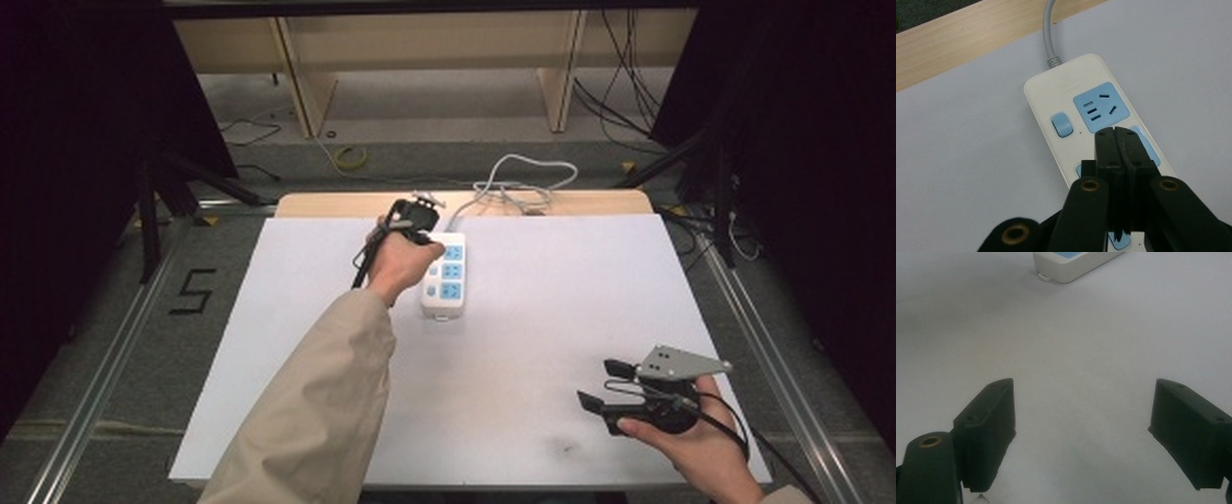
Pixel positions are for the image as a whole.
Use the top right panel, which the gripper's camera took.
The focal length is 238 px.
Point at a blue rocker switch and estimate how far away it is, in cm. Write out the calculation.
Pixel: (1060, 125)
Edge pixels: (1057, 114), (1067, 135)
Apparent size = sqrt((1067 - 1057)**2 + (135 - 114)**2) = 23 px
Actual size ~ 1.8 cm
Depth = focal length * actual size / apparent size = 238 * 1.8 / 23 = 18.6 cm
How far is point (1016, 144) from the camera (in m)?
0.203
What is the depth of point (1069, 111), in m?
0.181
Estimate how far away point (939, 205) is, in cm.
18.5
